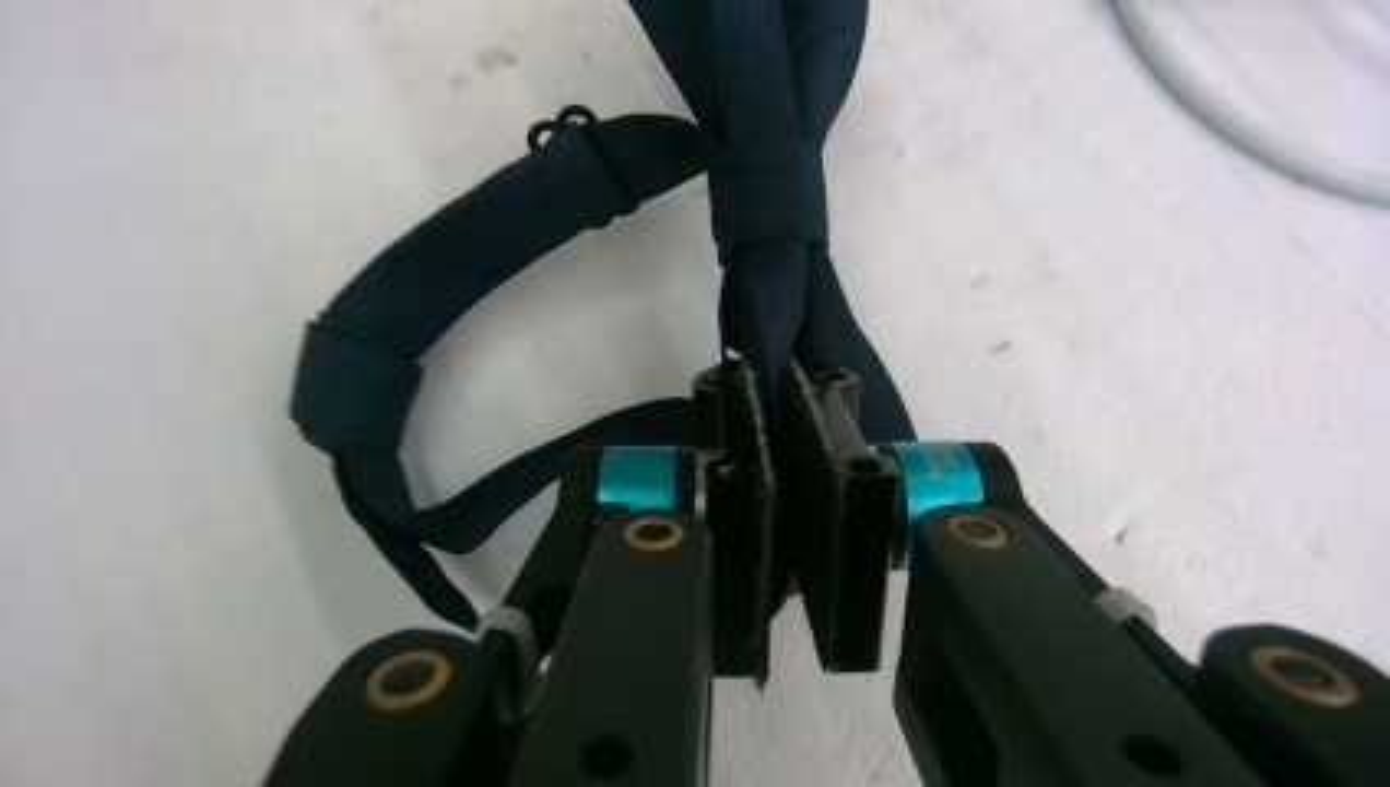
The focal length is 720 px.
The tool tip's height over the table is 25 mm.
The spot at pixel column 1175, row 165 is 0 mm above the table.
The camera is 133 mm above the table.
